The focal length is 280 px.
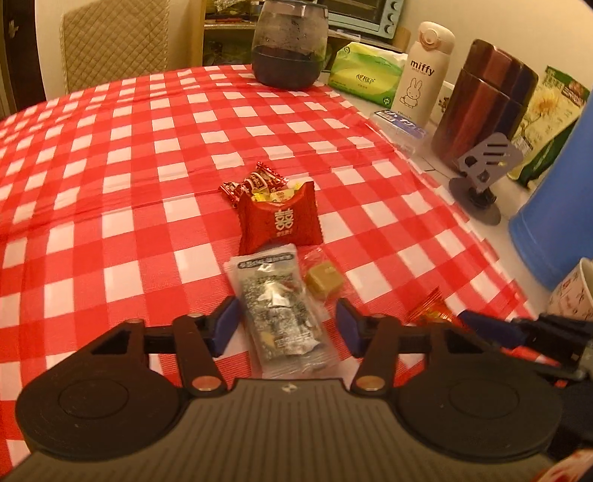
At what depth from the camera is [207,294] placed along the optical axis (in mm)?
173

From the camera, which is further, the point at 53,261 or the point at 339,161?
the point at 339,161

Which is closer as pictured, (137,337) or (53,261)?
(137,337)

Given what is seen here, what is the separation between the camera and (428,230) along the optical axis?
25.3 centimetres

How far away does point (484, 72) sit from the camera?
0.841ft

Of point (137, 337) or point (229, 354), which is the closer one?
point (137, 337)

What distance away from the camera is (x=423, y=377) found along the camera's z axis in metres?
0.059

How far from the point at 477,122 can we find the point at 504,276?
8.47 inches

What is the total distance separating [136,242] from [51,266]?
0.079 meters

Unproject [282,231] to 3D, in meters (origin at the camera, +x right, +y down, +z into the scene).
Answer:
(-0.010, -0.006, 0.193)

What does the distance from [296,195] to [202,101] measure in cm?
26.4

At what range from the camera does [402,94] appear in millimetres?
387

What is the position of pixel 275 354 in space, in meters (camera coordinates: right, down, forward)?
(-0.011, 0.060, 0.139)

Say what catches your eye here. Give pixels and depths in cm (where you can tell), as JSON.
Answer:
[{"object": "dark glass jar", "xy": [288, 42]}, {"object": "red pouch", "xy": [279, 222], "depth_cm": 18.9}]

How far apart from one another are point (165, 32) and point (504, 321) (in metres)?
1.194

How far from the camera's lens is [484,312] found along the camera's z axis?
19.8 centimetres

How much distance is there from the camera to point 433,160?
0.363 metres

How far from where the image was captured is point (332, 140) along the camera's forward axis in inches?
12.72
